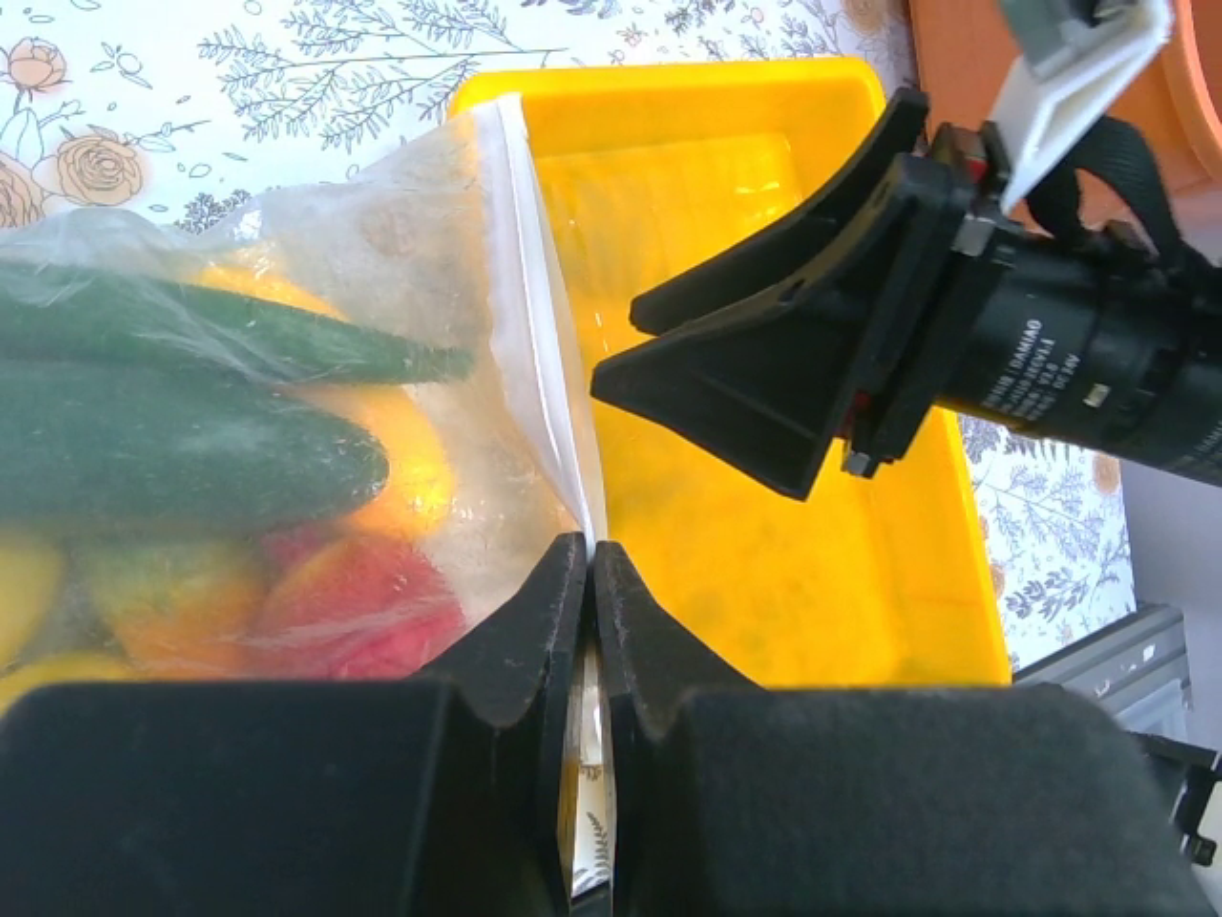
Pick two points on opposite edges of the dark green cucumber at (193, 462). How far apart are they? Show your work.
Physical size ≈ 4.2 cm
Endpoints: (193, 377), (193, 528)
Size in the image = 528 - 377 = 151 px
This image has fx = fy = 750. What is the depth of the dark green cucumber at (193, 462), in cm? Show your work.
Depth = focal length × physical size / size in the image = 750 × 4.2 / 151 = 20.9 cm
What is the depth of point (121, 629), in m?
0.213
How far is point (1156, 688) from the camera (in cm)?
63.8
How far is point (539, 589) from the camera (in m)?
0.111
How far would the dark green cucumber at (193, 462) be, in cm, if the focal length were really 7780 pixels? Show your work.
Depth = focal length × physical size / size in the image = 7780 × 4.2 / 151 = 216.4 cm
